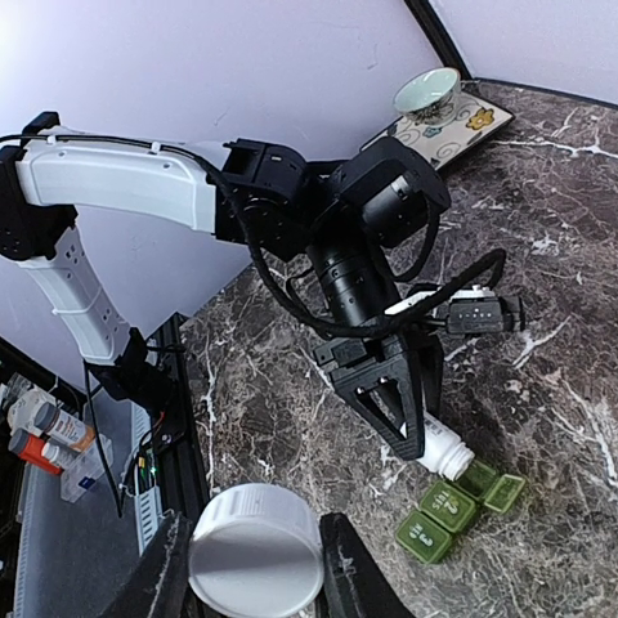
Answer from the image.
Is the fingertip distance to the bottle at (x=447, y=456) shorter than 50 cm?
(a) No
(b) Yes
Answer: b
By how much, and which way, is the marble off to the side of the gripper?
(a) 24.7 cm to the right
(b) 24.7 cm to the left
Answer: a
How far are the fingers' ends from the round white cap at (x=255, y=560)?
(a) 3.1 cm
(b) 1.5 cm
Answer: b
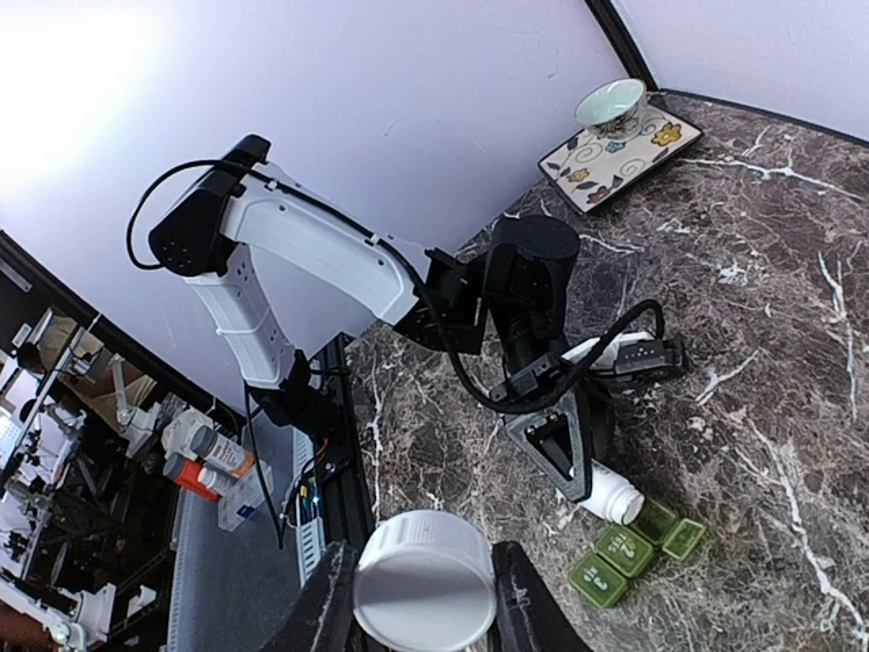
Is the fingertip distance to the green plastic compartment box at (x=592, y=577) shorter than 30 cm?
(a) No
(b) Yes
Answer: b
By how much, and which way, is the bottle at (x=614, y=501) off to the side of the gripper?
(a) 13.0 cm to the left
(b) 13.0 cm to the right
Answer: b
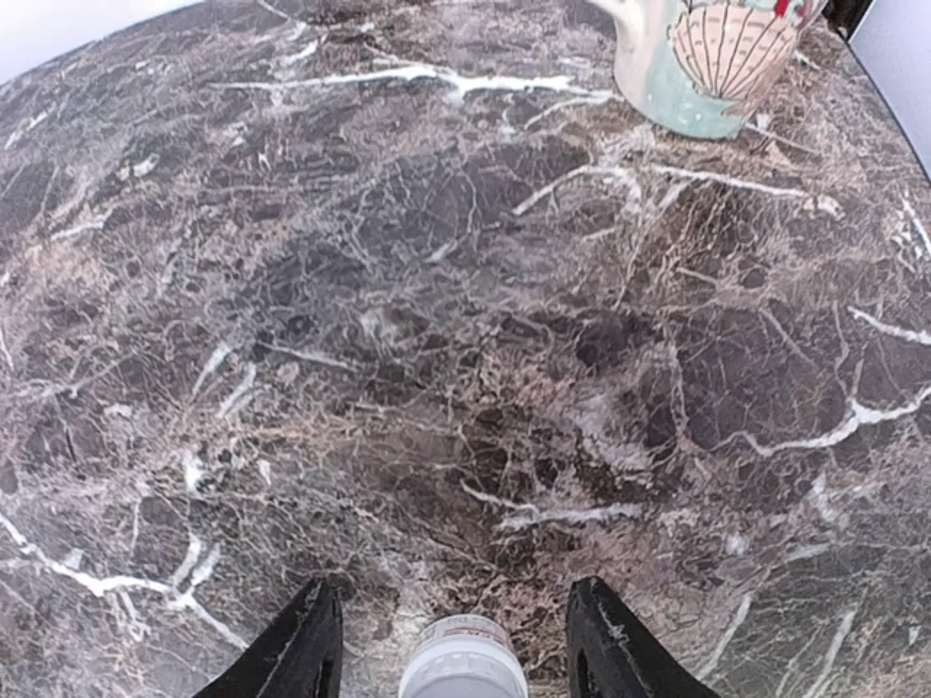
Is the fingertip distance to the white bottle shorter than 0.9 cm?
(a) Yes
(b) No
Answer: b
